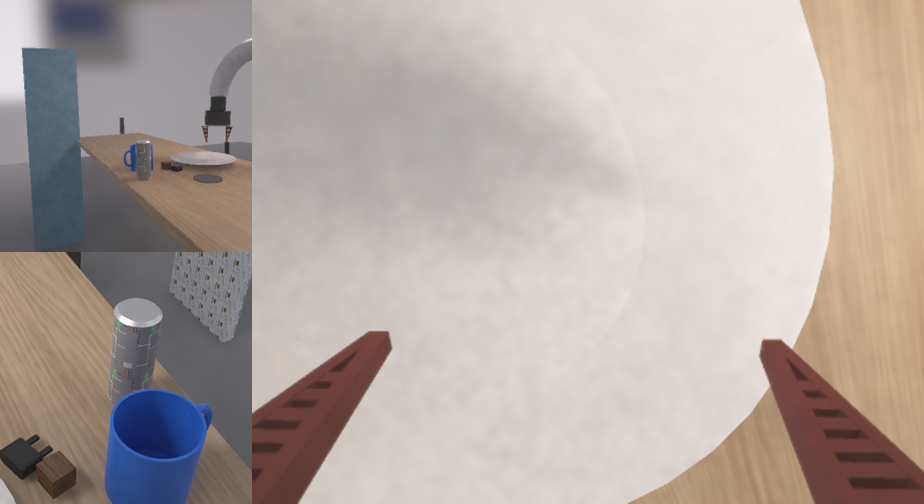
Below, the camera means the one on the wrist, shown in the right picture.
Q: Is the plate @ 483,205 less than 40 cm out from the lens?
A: Yes.
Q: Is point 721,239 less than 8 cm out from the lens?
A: No.
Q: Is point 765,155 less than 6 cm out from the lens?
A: No.
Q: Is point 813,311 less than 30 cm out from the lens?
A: Yes.
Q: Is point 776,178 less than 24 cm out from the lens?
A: Yes.
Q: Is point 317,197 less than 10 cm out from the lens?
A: No.
